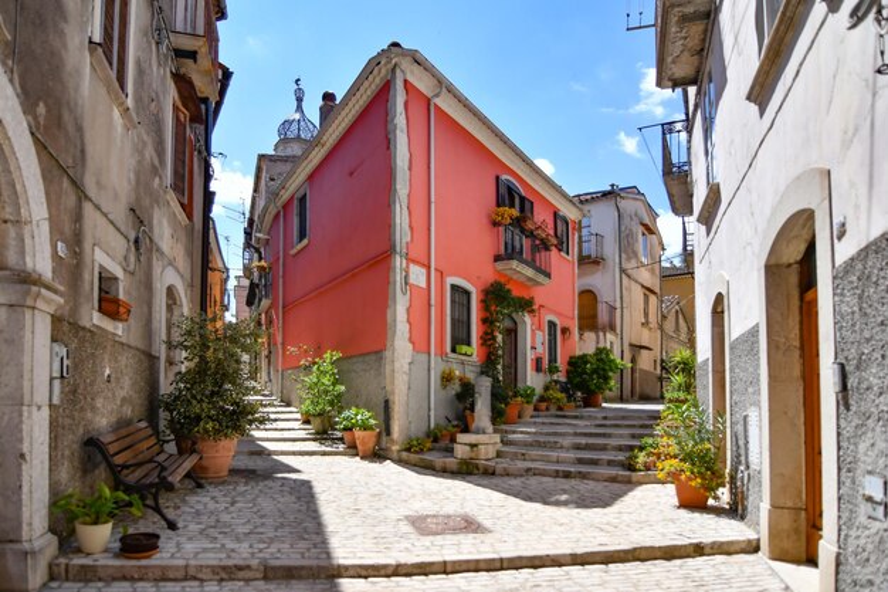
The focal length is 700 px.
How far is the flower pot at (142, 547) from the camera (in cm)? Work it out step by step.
Edges: (119, 545), (159, 545)
Real size ≈ 30.2 cm
Size in pixels = 159 - 119 = 40 px
Depth = focal length × real size / size in pixels = 700 × 30.2 / 40 = 528.5 cm
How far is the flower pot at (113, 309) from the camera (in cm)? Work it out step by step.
Edges: (98, 303), (131, 312)
Real size ≈ 32.5 cm
Size in pixels = √((131 - 98)² + (312 - 303)²) = 34 px
Depth = focal length × real size / size in pixels = 700 × 32.5 / 34 = 669.1 cm
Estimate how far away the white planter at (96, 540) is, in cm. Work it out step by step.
Edges: (74, 528), (112, 528)
Real size ≈ 29.1 cm
Size in pixels = 112 - 74 = 38 px
Depth = focal length × real size / size in pixels = 700 × 29.1 / 38 = 536.1 cm
